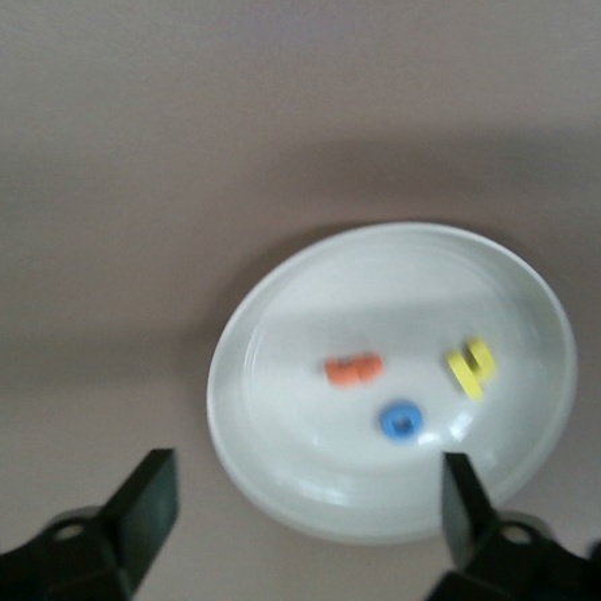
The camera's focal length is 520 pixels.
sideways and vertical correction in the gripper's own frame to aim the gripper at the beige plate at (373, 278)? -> right: 2.6 cm, then up: 4.7 cm
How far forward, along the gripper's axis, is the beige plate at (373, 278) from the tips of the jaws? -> 12.0 cm
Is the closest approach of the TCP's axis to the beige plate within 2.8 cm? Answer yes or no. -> no
